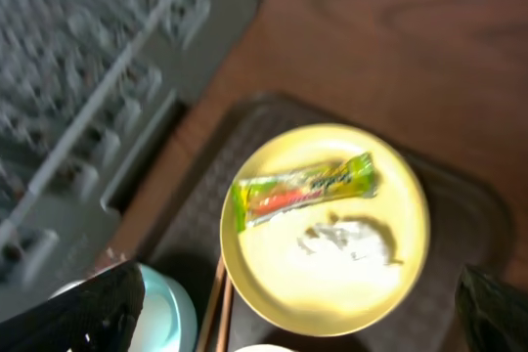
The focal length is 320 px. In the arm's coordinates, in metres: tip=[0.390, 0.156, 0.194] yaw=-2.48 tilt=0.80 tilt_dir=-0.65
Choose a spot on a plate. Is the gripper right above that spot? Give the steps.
Plate: pixel (324, 284)
Spot straight below the gripper: (354, 288)
Gap right in the image ≈ -0.027 m
Gap up in the image ≈ 0.003 m
Image right, in the arm's axes = (cos(yaw), sin(yaw)) = (cos(-2.48), sin(-2.48)) = (-0.789, -0.614)
Image up, in the arm's axes = (-sin(yaw), cos(yaw)) = (0.614, -0.789)
Move = gap right * image right + gap up * image up = -0.027 * (-0.789, -0.614) + 0.003 * (0.614, -0.789) = (0.023, 0.014) m
Goal = tip + move = (0.390, 0.156) + (0.023, 0.014) = (0.413, 0.170) m
Distance to move = sqrt(0.023^2 + 0.014^2) = 0.027 m
Lined up (within 0.02 m)? 0.027 >= 0.02, so no
